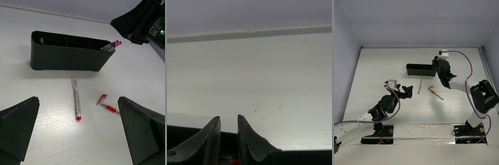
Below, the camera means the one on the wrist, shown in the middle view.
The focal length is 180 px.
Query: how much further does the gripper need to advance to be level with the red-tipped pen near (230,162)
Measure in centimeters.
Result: 1.5 cm
